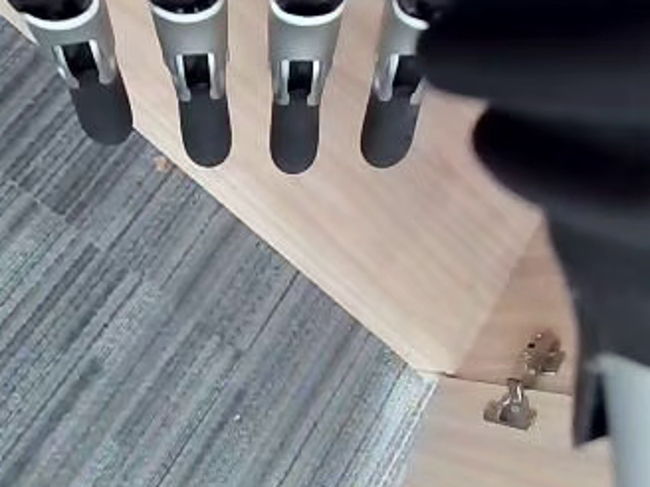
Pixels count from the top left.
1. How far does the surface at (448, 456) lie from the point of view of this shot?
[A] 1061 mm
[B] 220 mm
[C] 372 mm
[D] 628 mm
D
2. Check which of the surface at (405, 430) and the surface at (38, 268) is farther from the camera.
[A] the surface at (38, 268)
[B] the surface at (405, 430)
B
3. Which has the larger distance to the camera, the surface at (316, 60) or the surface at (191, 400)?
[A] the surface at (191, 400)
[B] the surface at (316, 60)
A
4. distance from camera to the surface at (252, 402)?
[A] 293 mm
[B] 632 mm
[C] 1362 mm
B
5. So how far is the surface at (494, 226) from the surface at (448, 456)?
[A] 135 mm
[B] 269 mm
B
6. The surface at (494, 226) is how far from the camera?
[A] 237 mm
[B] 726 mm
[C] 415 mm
B
